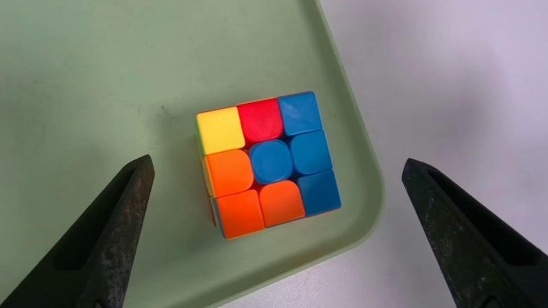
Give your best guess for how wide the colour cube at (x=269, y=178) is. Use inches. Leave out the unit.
2.3

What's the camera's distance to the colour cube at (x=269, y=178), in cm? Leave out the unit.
14.7

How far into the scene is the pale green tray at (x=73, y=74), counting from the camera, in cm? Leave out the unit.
18.6

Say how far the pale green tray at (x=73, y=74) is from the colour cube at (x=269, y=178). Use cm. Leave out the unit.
12.8

